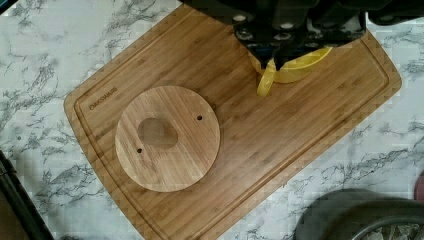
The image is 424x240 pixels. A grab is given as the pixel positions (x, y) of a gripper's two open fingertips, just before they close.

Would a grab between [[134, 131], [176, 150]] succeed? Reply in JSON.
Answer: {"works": true}

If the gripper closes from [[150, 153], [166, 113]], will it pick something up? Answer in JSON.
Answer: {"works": true}

